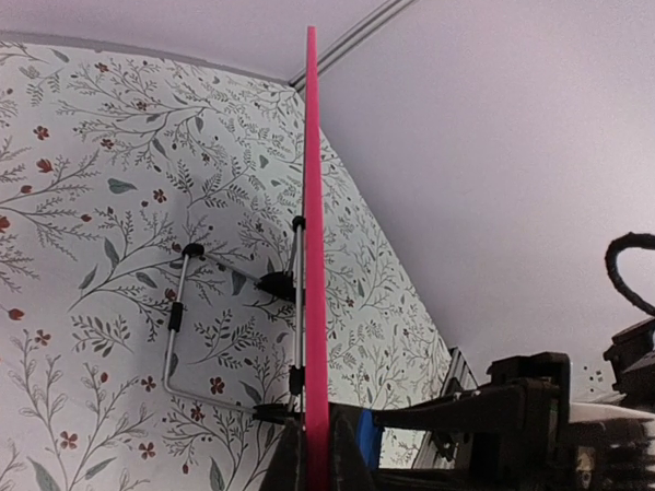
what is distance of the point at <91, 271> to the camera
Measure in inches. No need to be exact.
Somewhere near 10 inches.

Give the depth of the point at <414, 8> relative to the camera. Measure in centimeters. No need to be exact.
Looks like 69 centimeters.

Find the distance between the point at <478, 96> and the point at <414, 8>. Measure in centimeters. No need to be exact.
That's roughly 24 centimeters.

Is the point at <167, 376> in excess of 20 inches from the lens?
no

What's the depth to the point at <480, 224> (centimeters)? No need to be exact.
It's 73 centimeters away.

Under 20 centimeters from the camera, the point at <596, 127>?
no

